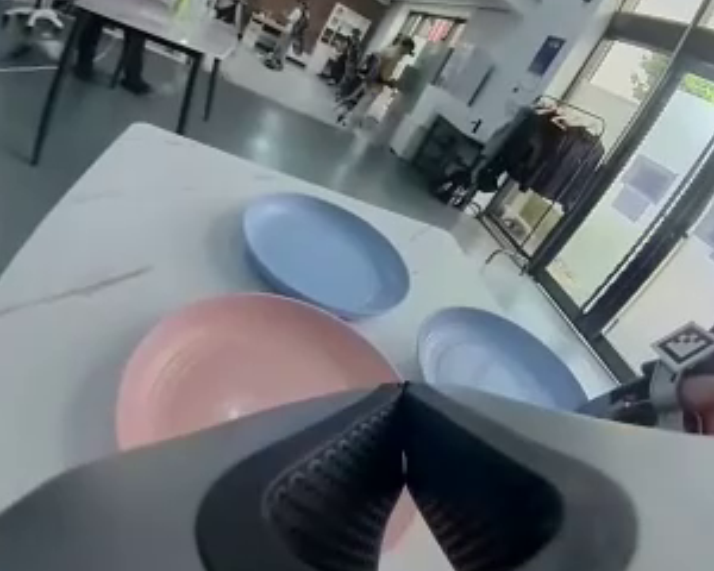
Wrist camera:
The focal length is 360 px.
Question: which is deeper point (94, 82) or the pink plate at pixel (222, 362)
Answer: Point (94, 82) is farther.

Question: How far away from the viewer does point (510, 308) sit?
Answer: That's 8.4 ft.

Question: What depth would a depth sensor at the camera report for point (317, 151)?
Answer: Point (317, 151) sits about 10.3 ft away.

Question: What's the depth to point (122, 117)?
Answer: Roughly 6.3 ft.

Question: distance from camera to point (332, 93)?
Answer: 16.1 ft from the camera.

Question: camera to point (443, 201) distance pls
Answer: About 12.2 ft.

